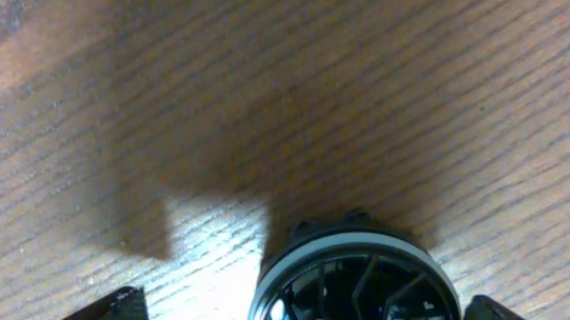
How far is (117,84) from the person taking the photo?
104mm

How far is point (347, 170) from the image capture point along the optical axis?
0.348 feet

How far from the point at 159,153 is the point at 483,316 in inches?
3.49

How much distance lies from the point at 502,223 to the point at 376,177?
3.9 centimetres

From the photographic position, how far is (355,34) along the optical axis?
0.325 ft

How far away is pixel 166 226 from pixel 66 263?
33mm

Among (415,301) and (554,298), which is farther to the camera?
(554,298)

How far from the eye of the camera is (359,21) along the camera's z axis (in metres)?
0.098

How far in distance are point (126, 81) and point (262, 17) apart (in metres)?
0.039

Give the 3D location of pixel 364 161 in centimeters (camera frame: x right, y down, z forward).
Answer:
(2.2, 0.1, 10.5)

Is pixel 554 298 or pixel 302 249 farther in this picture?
pixel 554 298

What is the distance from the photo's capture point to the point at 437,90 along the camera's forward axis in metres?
0.101

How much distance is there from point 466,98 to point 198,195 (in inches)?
2.99

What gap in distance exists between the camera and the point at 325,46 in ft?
0.328

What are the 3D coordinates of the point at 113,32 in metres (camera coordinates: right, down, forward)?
(-0.043, -0.032, 0.102)

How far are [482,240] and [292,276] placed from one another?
0.193 feet

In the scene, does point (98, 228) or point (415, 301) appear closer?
point (415, 301)

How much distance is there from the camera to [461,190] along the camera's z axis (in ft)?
0.347

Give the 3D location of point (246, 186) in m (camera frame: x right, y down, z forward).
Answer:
(-0.010, 0.007, 0.108)

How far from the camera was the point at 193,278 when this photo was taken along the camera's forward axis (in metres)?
0.114

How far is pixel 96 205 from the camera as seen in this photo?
111 millimetres
